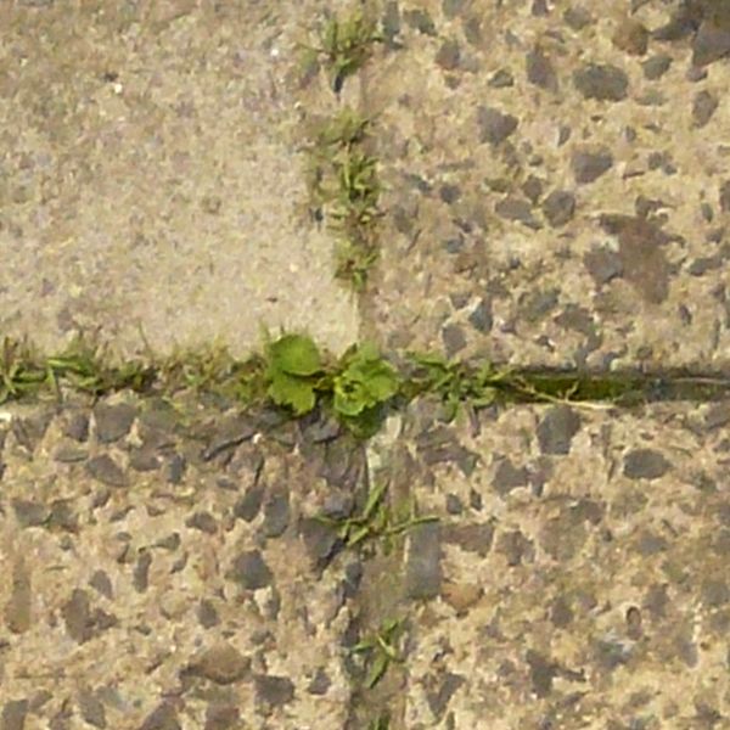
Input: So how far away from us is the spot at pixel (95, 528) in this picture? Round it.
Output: The spot at pixel (95, 528) lies at roughly 60cm from the camera.
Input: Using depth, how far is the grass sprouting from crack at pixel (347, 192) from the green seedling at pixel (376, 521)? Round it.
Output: As the crow flies, the grass sprouting from crack at pixel (347, 192) to the green seedling at pixel (376, 521) is 9cm.
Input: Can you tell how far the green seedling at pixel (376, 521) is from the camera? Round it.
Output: From where the picture was taken, the green seedling at pixel (376, 521) is about 61cm away.
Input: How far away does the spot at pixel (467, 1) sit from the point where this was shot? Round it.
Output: The spot at pixel (467, 1) appears at a camera distance of 61cm.
